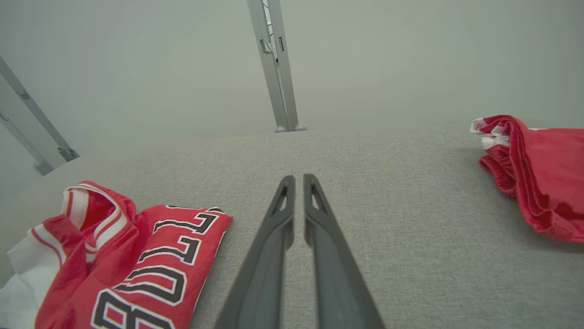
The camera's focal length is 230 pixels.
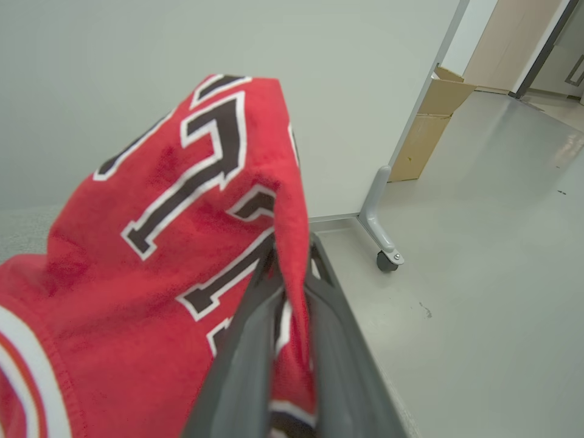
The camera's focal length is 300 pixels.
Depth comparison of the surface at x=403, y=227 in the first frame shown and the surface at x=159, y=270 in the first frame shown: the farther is the surface at x=403, y=227 in the first frame shown.
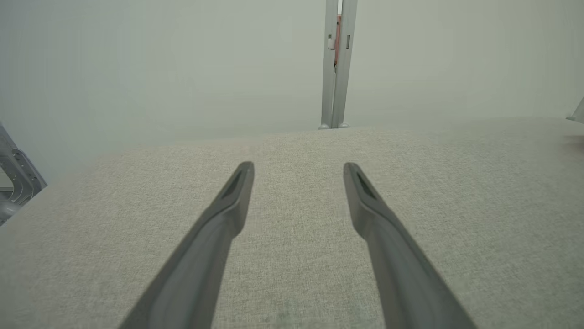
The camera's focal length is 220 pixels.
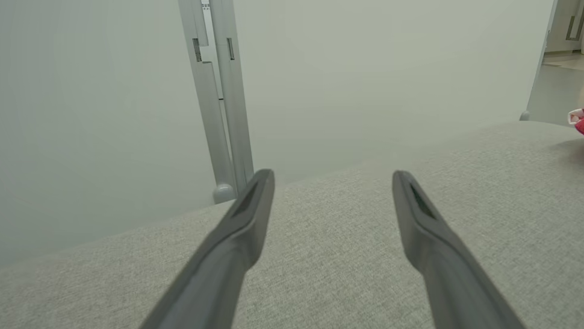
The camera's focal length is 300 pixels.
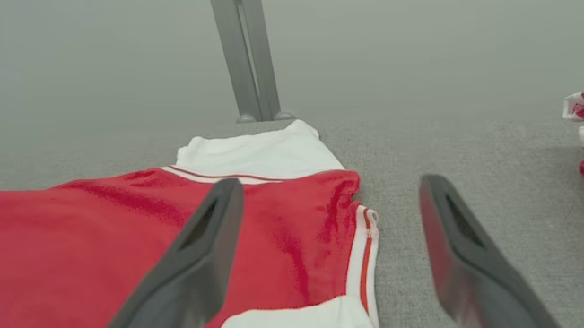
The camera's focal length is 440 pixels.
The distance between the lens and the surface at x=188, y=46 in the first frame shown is 64.3 cm.
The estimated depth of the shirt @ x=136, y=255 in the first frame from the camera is 21.3 cm.
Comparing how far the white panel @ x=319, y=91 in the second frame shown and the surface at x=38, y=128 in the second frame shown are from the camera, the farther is the white panel @ x=319, y=91 in the second frame shown.
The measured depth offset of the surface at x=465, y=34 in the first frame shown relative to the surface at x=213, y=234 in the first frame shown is 30.1 cm.
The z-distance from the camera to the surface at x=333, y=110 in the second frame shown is 65.0 cm.
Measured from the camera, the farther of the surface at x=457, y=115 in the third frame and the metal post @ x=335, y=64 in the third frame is the surface at x=457, y=115 in the third frame.
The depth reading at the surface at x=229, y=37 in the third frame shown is 56.8 cm.
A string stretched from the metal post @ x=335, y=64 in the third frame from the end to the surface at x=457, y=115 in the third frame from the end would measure 47.8 cm.
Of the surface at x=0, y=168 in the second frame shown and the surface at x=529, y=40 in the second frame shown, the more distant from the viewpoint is the surface at x=529, y=40 in the second frame shown.
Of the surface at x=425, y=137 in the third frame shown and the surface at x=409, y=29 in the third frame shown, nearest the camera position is the surface at x=425, y=137 in the third frame shown.
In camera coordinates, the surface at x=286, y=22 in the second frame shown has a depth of 49.9 cm.
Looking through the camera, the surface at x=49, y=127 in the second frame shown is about 46.8 cm away.
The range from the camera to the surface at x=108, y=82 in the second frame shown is 46.0 cm.
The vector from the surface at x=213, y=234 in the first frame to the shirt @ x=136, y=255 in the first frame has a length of 7.4 cm.
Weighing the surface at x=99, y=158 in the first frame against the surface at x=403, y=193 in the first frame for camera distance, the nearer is the surface at x=403, y=193 in the first frame.
